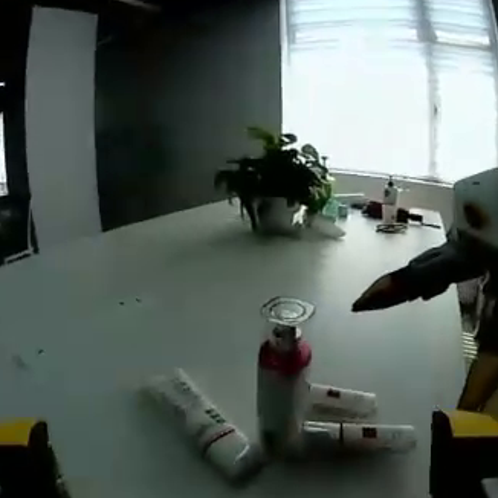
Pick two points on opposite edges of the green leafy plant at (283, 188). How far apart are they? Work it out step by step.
True size ≈ 32.6 cm
Edges: (240, 158), (318, 212)
Apparent size = √((318 − 240)² + (212 − 158)²) = 95 px
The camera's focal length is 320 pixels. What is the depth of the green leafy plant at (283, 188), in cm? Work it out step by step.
Distance = focal length × true size ÷ apparent size = 320 × 32.6 ÷ 95 = 109.8 cm
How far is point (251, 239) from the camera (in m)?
1.027
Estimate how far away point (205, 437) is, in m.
0.286
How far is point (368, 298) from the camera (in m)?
0.289
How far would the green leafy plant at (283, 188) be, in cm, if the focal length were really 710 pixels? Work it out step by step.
Distance = focal length × true size ÷ apparent size = 710 × 32.6 ÷ 95 = 243.6 cm
